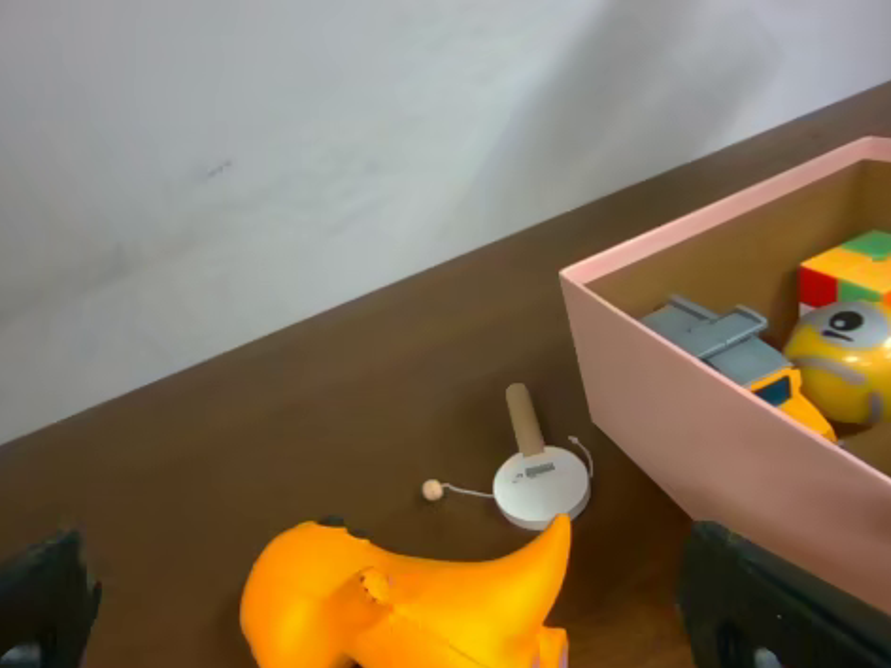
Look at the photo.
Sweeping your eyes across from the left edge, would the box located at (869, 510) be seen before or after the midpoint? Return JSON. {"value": "after"}
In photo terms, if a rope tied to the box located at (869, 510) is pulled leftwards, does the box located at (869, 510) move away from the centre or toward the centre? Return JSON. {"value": "toward the centre"}
